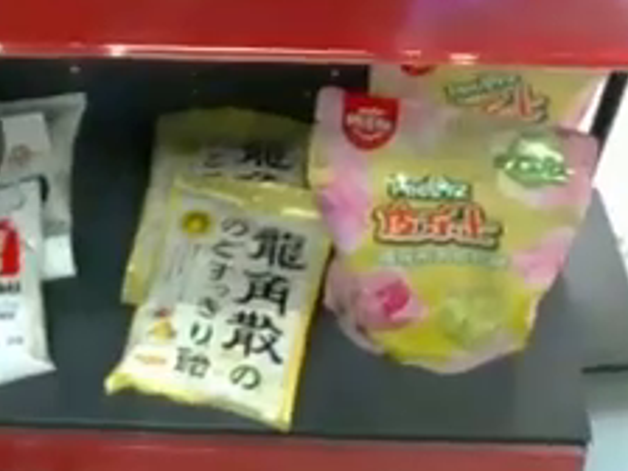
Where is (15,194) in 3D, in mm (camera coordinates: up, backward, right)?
(32, -703, -232)

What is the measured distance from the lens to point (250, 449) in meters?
0.66

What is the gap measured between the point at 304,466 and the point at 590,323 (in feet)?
2.50

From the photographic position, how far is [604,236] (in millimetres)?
1403

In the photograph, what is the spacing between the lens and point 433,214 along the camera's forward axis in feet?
1.93

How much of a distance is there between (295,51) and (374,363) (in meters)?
0.41

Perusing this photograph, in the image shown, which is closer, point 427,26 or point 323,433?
point 427,26

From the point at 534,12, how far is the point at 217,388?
1.370 feet

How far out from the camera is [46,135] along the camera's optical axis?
751 millimetres

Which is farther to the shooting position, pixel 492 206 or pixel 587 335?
pixel 587 335

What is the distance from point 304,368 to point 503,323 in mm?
148

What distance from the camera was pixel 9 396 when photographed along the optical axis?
25.95 inches

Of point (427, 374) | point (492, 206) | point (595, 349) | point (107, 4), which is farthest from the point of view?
point (595, 349)

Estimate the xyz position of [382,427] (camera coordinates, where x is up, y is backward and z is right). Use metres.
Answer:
(-0.135, -0.667, 0.048)

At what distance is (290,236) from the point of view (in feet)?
2.37

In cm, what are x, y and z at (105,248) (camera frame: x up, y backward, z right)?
(-1.0, -73.7, -16.9)

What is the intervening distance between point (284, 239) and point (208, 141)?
0.11 meters

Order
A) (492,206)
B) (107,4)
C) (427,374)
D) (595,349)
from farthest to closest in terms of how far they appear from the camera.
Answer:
(595,349) > (427,374) > (492,206) > (107,4)

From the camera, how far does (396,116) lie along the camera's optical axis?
0.58 m

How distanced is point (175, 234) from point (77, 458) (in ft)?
0.59

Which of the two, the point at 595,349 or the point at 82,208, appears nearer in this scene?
the point at 82,208

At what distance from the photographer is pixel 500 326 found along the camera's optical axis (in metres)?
0.66

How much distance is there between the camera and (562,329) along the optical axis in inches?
28.52
